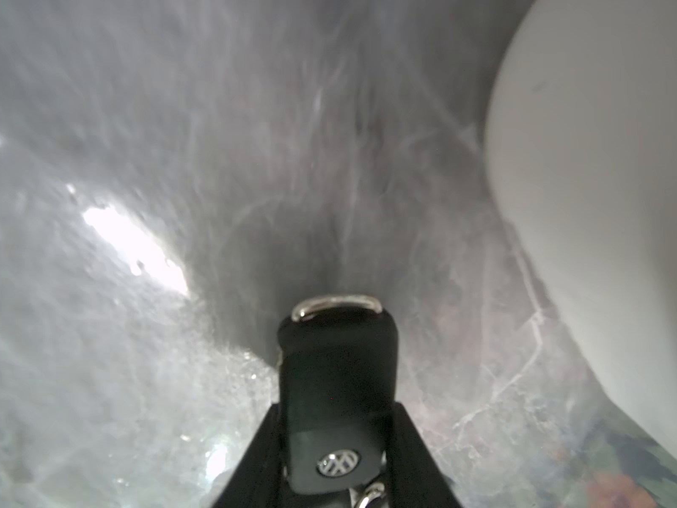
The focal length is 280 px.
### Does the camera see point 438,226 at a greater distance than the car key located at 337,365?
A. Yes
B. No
A

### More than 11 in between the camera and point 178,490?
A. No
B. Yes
A

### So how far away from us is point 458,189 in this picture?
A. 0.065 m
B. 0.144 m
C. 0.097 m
C

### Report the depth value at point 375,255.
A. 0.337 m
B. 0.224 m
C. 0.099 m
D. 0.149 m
C

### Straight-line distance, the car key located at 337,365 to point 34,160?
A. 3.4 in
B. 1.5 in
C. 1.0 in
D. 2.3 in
A

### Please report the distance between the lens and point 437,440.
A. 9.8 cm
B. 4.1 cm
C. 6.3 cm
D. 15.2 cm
D

